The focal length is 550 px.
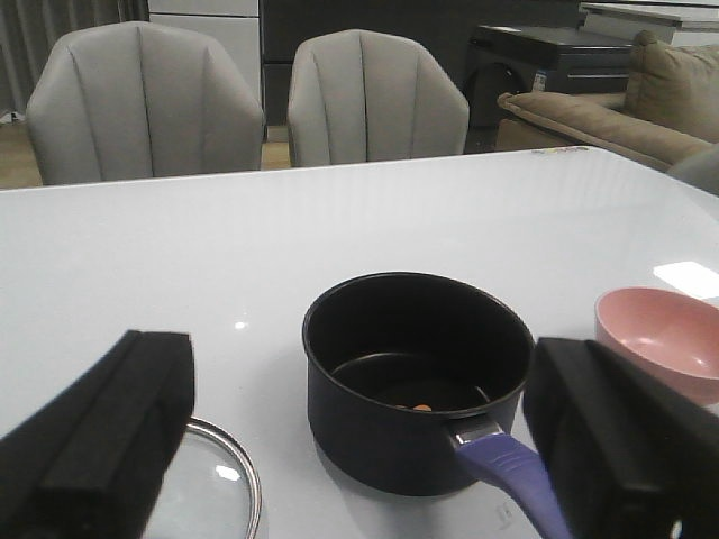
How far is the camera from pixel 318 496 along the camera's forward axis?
37.6 cm

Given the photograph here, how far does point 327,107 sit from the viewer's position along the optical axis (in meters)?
1.386

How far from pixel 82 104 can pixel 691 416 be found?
1.336m

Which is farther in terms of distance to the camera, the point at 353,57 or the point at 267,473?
the point at 353,57

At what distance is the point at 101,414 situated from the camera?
0.262 ft

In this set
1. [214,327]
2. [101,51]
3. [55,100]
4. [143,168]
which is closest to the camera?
[214,327]

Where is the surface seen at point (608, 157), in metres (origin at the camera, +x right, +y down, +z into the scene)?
(0.493, -0.173, 1.102)

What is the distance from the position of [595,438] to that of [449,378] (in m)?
0.409

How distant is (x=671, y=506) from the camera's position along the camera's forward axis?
71 mm

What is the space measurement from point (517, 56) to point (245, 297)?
195.4 cm

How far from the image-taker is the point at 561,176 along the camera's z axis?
0.984 metres

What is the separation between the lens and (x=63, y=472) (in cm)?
6.9

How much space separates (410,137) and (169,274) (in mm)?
977

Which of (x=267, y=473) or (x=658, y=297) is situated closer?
(x=267, y=473)

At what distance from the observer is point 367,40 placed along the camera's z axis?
1441mm

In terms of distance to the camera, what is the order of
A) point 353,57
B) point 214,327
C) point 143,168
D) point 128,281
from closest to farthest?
point 214,327 < point 128,281 < point 143,168 < point 353,57

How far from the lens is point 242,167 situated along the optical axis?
131.0 centimetres

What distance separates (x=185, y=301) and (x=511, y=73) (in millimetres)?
1971

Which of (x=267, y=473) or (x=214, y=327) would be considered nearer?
(x=267, y=473)

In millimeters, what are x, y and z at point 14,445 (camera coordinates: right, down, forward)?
(-45, 26, 72)

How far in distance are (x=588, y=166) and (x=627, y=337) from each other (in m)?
0.591

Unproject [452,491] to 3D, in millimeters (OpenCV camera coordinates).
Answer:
(62, 167, 375)

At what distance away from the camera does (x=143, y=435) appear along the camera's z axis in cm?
8.0
